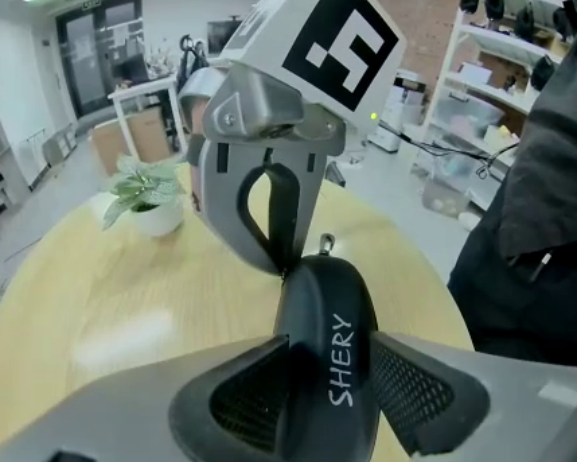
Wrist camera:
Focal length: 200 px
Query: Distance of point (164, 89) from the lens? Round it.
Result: 174 cm
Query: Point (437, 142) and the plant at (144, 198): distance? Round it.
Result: 201 cm
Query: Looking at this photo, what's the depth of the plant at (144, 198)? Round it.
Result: 19 cm
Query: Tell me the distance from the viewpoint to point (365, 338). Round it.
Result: 10 cm
